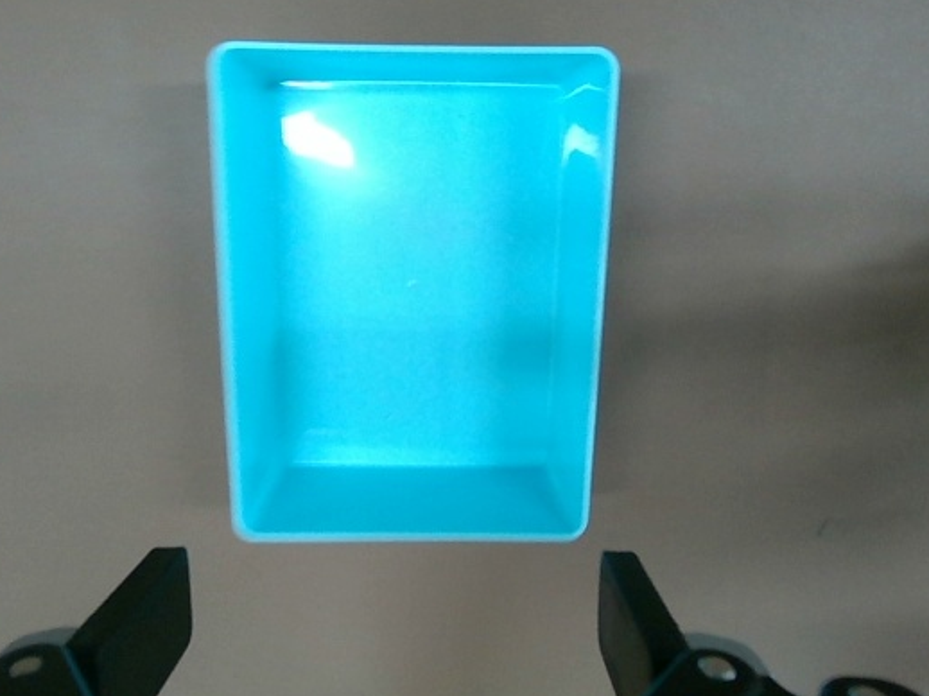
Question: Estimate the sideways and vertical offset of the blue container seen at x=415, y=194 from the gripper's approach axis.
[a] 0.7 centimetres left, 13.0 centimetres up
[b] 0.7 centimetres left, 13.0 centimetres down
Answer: [a] 0.7 centimetres left, 13.0 centimetres up

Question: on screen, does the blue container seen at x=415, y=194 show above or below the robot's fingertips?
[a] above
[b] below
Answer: [a] above

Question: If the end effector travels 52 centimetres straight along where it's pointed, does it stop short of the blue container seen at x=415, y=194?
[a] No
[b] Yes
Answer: [a] No

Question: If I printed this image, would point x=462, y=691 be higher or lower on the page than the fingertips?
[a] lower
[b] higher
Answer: [a] lower

